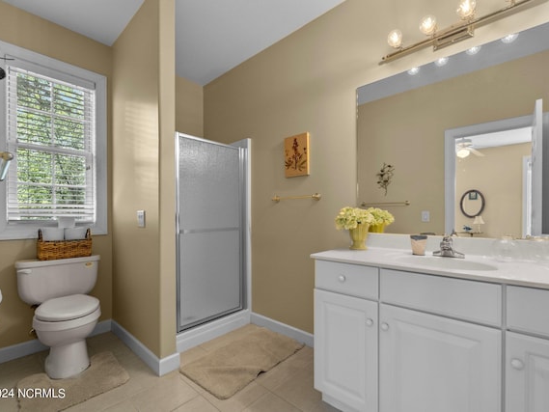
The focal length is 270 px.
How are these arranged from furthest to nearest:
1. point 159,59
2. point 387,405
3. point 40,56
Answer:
point 40,56 > point 159,59 > point 387,405

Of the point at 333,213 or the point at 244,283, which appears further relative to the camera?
the point at 244,283

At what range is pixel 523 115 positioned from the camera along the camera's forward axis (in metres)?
1.33

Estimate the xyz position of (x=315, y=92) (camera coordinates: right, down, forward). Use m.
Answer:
(0.35, -0.94, 2.17)

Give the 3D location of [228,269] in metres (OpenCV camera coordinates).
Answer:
(-0.45, 0.62, 2.62)

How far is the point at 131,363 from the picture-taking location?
2.04 meters

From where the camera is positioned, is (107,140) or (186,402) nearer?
(186,402)

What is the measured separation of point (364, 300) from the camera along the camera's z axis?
1.34 m

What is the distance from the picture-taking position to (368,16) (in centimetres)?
186

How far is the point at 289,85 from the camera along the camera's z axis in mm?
2359

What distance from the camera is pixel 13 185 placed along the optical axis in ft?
7.03

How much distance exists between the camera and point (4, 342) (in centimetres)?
212

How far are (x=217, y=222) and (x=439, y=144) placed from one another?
1.90m

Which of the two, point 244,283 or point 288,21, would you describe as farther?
point 244,283

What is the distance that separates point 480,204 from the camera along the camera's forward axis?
1.46 metres

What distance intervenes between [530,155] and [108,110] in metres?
3.26

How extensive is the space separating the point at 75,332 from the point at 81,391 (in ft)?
1.16

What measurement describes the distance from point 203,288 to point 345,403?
58.1 inches

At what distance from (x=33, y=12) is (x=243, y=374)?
3233mm

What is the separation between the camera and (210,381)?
1.78 meters

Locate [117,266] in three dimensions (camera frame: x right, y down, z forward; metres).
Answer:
(-1.45, 0.56, 2.53)

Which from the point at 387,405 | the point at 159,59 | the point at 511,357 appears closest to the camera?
the point at 511,357

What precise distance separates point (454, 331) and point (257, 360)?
144 centimetres
